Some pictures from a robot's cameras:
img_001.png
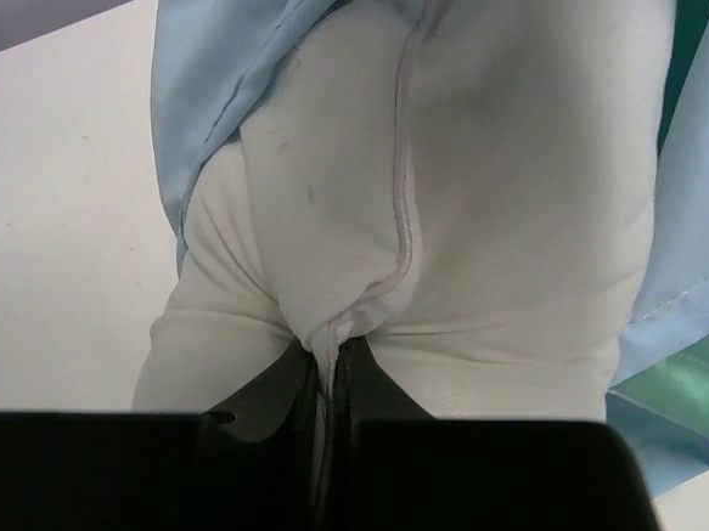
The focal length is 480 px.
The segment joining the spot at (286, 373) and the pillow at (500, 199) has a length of 7.8 cm.
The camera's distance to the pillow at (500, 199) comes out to 13.5 cm.
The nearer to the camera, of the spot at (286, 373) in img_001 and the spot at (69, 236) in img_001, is the spot at (286, 373) in img_001.
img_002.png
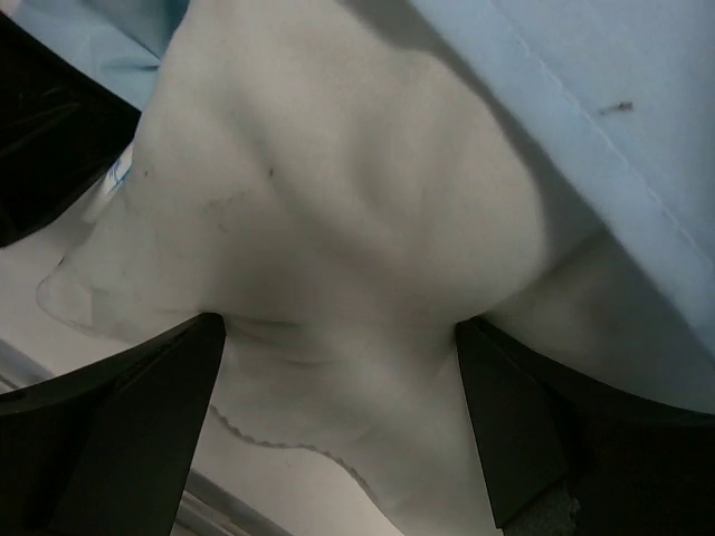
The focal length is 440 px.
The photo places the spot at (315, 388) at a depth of 15.7 cm.
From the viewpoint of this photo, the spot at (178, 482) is 11.4 cm away.
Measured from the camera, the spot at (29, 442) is 6.2 cm away.
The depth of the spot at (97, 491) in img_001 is 3.0 cm.
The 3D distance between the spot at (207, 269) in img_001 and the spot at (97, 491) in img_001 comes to 12.5 cm.
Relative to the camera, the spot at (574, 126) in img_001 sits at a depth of 13.3 cm.
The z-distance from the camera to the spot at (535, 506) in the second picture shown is 8.6 cm.
